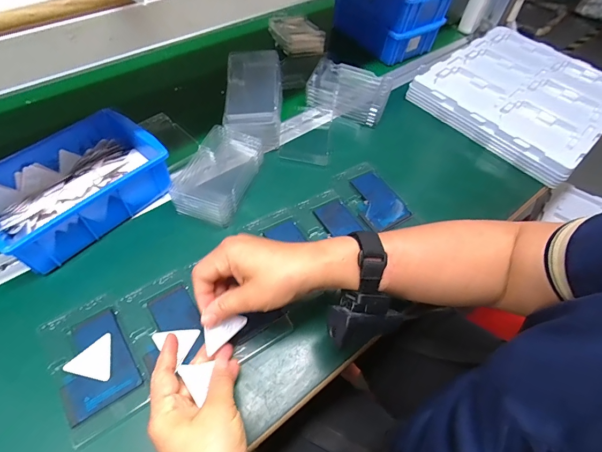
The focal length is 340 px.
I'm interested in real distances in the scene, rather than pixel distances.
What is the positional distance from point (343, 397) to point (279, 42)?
63.7 cm

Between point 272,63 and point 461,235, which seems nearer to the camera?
point 461,235

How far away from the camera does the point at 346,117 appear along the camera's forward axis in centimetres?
57.3

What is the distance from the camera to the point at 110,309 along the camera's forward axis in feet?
1.172

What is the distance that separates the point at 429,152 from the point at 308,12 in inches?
16.78

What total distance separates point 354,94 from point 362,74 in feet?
0.115

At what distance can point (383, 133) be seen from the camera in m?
0.583

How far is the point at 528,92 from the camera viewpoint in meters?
0.603

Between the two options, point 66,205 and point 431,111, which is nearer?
point 66,205

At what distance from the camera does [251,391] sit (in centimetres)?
33.2

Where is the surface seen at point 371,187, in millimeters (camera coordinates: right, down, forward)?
(100, -54, 489)

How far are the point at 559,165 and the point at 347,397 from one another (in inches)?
17.88

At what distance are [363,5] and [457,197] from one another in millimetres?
409

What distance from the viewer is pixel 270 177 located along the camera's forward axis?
480 millimetres

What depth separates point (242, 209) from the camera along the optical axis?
0.450 meters

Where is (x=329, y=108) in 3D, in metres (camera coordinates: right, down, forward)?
(0.046, -0.195, 0.574)

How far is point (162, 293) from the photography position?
37.2 centimetres

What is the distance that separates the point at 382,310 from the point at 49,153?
0.443 metres

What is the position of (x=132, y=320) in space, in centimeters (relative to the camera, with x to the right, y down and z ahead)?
(-17.6, 9.9, 35.2)

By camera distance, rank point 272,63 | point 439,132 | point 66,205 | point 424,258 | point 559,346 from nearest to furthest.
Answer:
point 559,346 < point 424,258 < point 66,205 < point 272,63 < point 439,132

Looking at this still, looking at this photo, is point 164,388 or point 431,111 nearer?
point 164,388

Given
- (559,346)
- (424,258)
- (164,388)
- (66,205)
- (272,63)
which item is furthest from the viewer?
(272,63)

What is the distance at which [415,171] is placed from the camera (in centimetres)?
54.6
